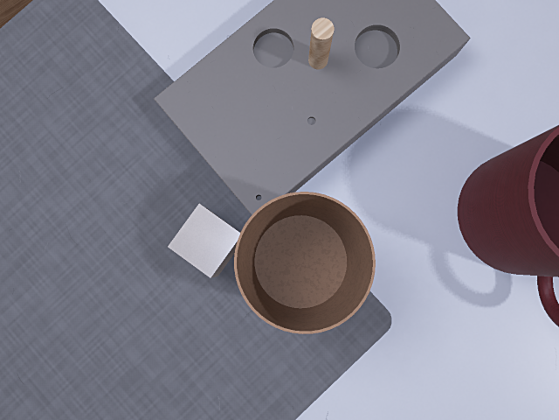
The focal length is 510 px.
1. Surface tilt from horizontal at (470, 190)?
90°
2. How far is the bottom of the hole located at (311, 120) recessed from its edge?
0.003 metres
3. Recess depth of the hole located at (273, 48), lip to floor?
0.007 metres
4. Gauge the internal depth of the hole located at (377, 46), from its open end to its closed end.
0.009 metres
